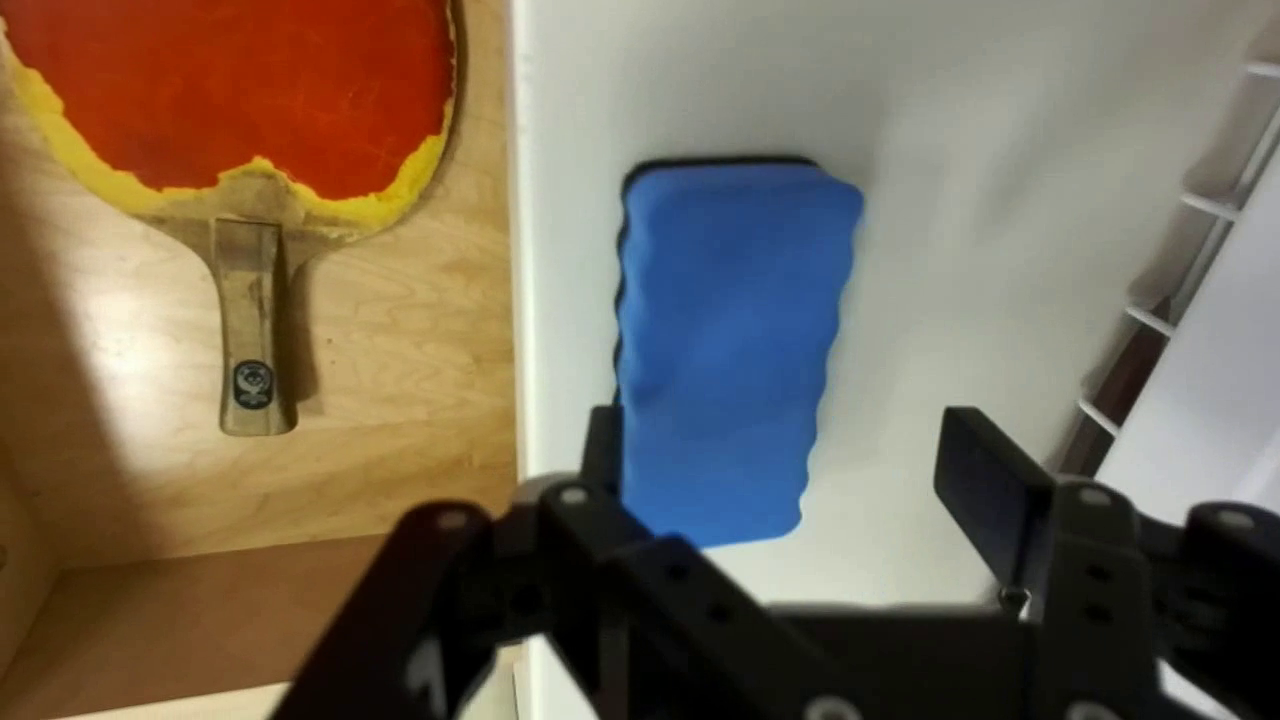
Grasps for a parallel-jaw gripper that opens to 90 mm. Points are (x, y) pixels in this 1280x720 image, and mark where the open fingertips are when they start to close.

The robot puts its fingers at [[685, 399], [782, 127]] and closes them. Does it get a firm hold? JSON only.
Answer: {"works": false, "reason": "finger_hits_object"}

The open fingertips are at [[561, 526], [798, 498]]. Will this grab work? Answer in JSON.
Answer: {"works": false, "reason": "off_balance"}

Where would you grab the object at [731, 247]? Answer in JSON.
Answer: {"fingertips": [[572, 381], [853, 358]]}

